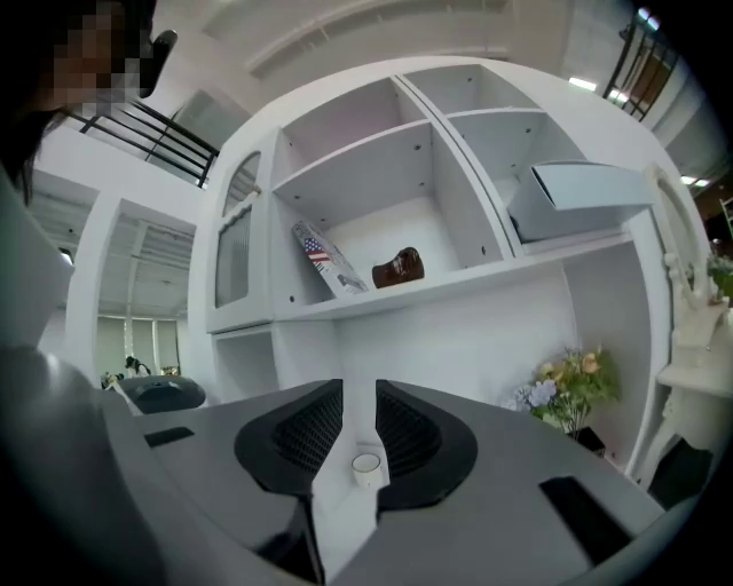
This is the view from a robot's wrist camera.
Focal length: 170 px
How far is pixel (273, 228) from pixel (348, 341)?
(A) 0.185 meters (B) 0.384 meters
B
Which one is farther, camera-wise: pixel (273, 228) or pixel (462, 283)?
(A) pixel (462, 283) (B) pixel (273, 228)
B
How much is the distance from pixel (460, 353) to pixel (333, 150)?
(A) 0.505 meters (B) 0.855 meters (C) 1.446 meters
B
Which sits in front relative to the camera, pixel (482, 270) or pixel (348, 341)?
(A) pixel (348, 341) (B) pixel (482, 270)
B
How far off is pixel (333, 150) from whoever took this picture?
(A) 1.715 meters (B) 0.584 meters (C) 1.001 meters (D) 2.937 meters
B
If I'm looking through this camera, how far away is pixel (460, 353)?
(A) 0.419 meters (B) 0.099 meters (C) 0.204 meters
A
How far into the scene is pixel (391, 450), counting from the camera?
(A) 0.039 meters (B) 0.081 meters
B
